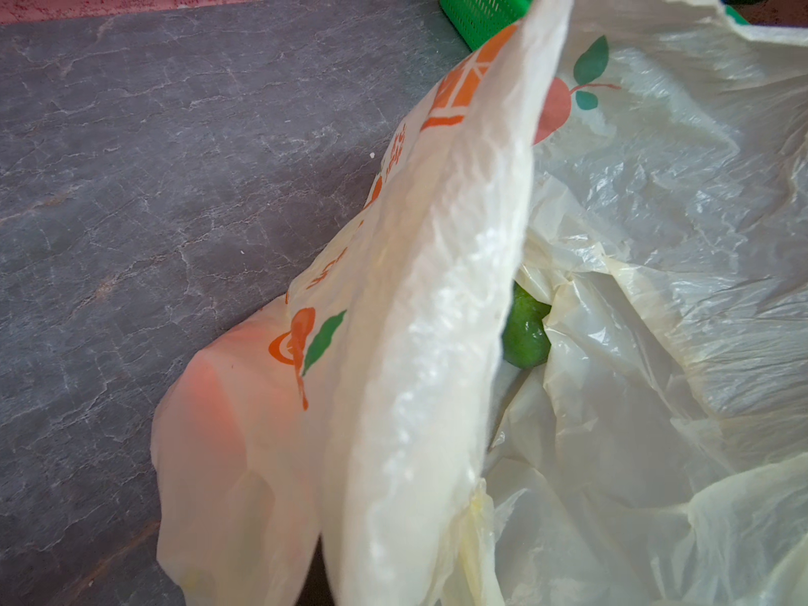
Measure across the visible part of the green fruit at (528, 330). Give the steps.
True size ≈ 5.2 cm
Edge pixels: (520, 367), (535, 299)
Size in pixels = sqrt((535 - 520)^2 + (367 - 299)^2) = 70 px
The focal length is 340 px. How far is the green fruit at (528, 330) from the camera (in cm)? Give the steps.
Depth = focal length * true size / size in pixels = 340 * 5.2 / 70 = 25.3 cm
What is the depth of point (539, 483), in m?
0.22
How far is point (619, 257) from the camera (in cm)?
20.4
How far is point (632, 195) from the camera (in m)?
0.19
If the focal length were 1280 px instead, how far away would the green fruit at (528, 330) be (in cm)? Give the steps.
Depth = focal length * true size / size in pixels = 1280 * 5.2 / 70 = 95.1 cm
